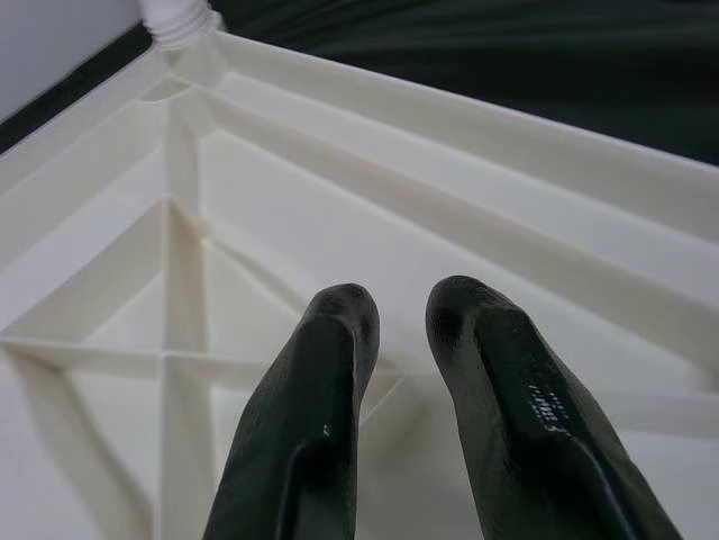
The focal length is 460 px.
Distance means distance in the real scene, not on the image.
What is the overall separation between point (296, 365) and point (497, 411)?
1.14 inches

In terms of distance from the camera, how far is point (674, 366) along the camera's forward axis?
11.7 centimetres

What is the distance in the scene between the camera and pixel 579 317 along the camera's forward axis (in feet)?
0.43

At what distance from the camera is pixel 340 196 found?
0.18 meters

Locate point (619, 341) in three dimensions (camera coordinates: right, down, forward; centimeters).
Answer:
(7.0, 2.0, 12.4)

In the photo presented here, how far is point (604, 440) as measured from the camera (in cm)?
5.8

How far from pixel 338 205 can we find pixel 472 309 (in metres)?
0.11

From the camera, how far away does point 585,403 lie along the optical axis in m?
0.06

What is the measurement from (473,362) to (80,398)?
0.14 m

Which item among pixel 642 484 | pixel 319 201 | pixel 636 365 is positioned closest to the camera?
pixel 642 484

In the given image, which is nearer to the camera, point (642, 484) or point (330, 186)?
point (642, 484)

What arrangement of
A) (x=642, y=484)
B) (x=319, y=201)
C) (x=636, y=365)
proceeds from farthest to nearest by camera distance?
1. (x=319, y=201)
2. (x=636, y=365)
3. (x=642, y=484)

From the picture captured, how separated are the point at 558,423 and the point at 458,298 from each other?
32 mm

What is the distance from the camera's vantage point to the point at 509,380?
0.208 ft

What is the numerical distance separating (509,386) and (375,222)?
112mm

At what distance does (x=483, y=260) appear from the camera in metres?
0.15

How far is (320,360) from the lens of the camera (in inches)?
2.62

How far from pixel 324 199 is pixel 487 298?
0.11 meters

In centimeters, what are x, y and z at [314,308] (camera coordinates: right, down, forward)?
(-0.9, 0.8, 8.4)

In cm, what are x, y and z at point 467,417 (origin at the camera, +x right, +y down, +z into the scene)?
(1.8, 2.6, 7.9)

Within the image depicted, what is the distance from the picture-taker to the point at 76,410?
0.486 feet

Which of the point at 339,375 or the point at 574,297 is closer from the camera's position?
the point at 339,375

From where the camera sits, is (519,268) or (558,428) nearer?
(558,428)
